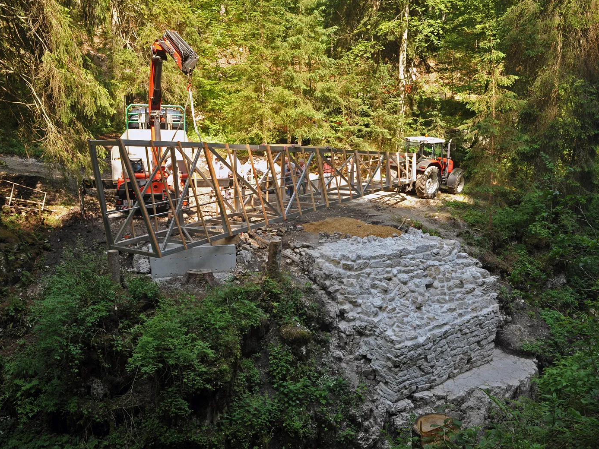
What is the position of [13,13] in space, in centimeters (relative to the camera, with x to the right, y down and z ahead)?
(-567, -419, 807)

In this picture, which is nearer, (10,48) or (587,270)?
(10,48)

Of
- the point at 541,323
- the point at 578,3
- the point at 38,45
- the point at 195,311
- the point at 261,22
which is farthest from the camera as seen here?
the point at 261,22

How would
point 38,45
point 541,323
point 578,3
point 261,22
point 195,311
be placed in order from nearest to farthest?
point 195,311 < point 38,45 < point 541,323 < point 578,3 < point 261,22

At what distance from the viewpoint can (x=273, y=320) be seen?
25.2 feet

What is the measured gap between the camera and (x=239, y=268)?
27.9ft

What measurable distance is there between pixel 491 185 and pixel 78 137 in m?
11.3

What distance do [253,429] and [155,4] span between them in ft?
48.2

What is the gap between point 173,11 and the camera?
15.5m

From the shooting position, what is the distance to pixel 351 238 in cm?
1004

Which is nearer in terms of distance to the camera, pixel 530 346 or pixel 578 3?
pixel 530 346

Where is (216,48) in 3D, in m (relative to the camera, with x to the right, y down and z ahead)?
(-4.00, -8.51, 19.63)

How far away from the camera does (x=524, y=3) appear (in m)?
13.2

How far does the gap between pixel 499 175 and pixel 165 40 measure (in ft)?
33.3

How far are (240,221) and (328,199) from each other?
8.91 feet

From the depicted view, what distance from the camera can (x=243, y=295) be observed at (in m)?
7.36

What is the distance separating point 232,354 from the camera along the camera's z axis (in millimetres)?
6383

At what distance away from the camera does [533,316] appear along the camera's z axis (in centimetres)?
1020

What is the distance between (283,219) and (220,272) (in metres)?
1.71

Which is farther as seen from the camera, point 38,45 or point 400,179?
point 400,179

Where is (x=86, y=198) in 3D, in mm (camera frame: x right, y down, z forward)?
(-6068, -732, 11619)

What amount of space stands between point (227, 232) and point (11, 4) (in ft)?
20.5

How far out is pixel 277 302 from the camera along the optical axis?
7789mm
